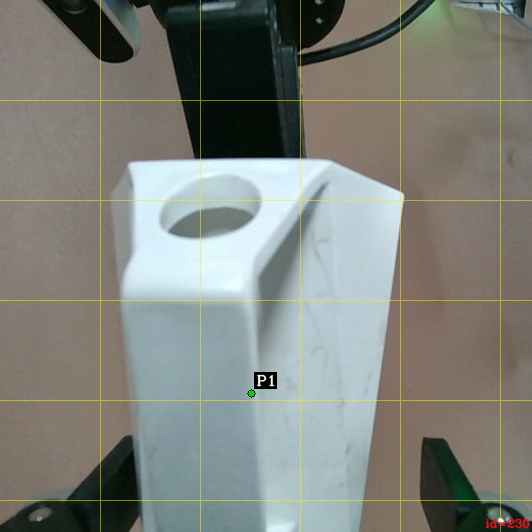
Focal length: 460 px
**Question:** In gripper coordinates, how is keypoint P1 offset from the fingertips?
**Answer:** 0.002 meters left, 0.049 meters up, 0.070 meters back

